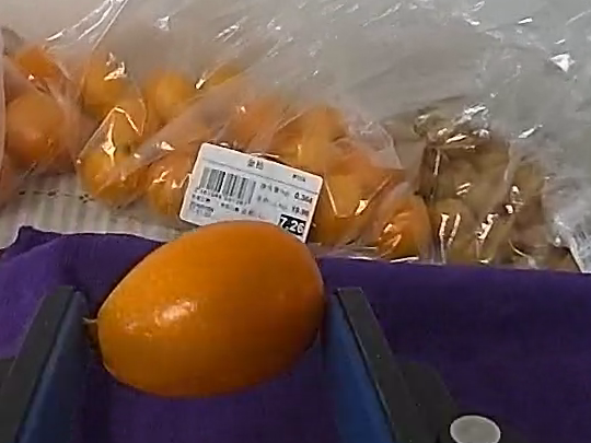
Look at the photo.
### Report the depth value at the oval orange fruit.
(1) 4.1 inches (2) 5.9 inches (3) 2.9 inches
(1)

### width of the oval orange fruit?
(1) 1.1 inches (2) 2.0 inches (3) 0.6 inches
(1)

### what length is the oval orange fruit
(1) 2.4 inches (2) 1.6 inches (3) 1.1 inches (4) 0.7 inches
(2)

